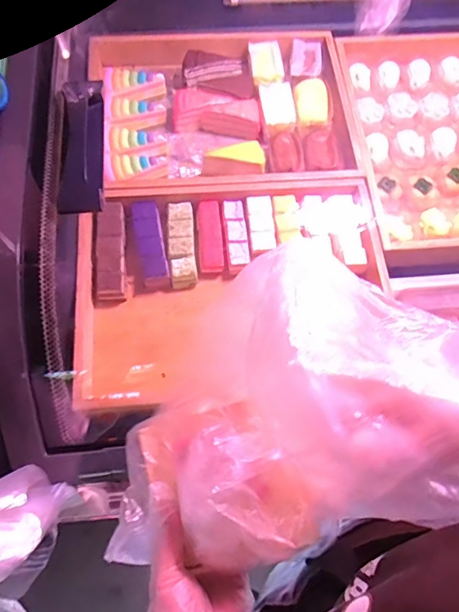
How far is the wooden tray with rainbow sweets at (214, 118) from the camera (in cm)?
73.7
